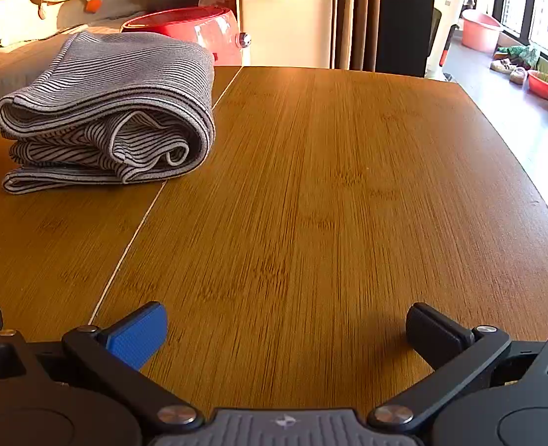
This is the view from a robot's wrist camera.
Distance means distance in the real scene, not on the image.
1. For the log: distance between the spot at pixel <371, 350> and the spot at pixel <176, 284>?
9.6cm
2. Say the depth of the spot at pixel <495, 193>.
22.6cm
3. Checking: how far is the spot at pixel <92, 212> from my camera right now?
21.7cm
4. What's the depth of the spot at pixel <176, 284> in this frame?
17.4cm
5. Guess how far the spot at pixel <51, 182> is from the lens.
23.3cm
6. The spot at pixel <18, 188> — depth?
23.2cm
7. In this picture, how far from the camera is the spot at pixel <499, 319>?
15.1cm
